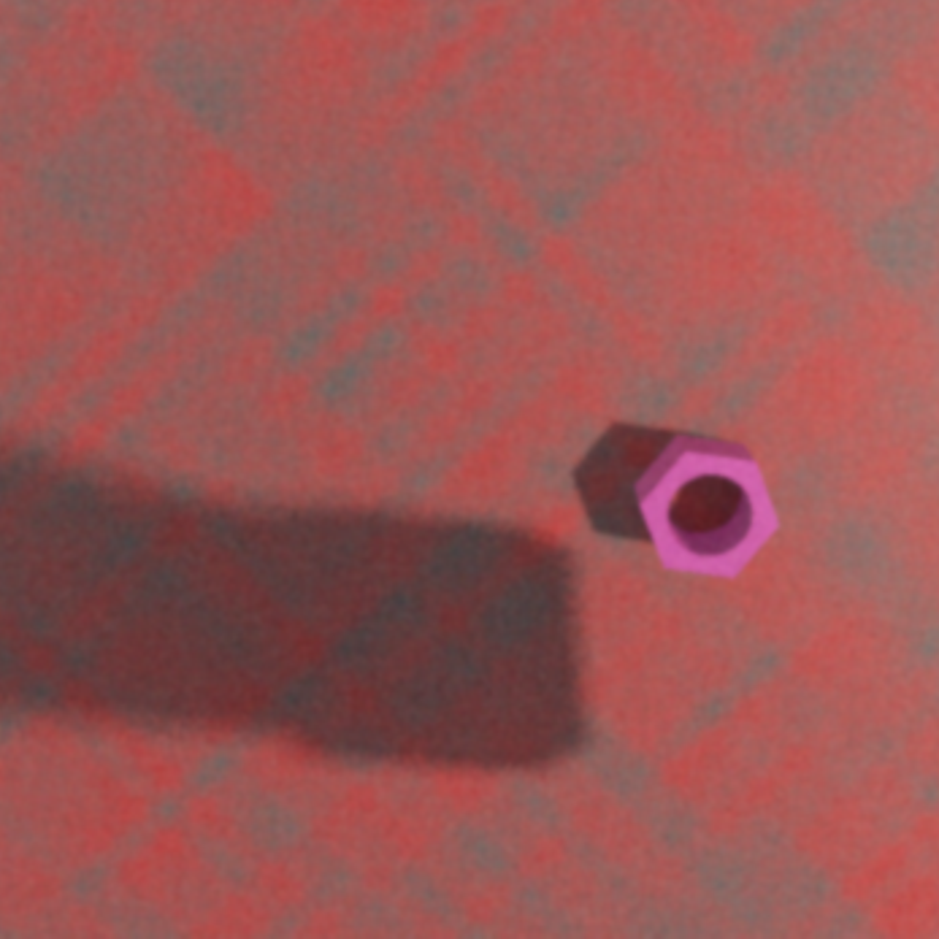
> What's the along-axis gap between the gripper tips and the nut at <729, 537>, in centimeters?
2.6 centimeters
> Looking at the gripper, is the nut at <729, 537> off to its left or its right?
Right
